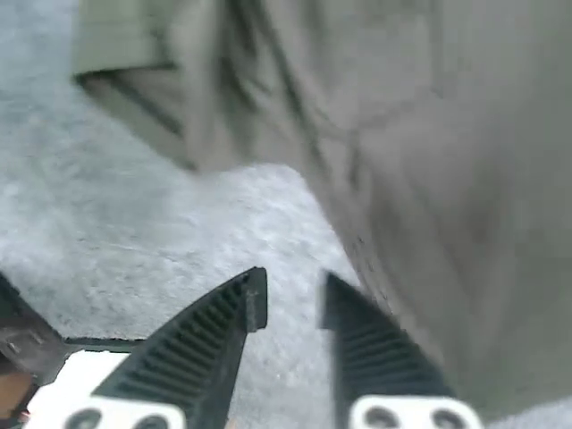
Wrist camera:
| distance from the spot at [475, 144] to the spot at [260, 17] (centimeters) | 10.7 |
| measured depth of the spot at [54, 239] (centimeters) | 20.1 |
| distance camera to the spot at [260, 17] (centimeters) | 16.0 |
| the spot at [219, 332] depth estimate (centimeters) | 10.0 |
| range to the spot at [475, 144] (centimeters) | 18.1 |
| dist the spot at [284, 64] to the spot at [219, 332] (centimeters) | 11.5 |
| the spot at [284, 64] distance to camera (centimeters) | 16.7 |
